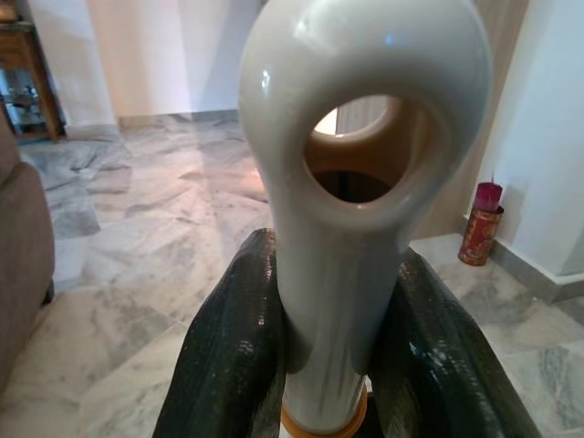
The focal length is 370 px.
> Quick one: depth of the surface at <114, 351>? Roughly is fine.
100 centimeters
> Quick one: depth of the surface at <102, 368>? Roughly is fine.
95 centimeters
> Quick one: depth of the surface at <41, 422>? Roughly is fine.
84 centimeters
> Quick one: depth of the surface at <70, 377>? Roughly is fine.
93 centimeters
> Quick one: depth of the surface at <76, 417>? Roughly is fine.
85 centimeters
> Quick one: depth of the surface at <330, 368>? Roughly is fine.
7 centimeters
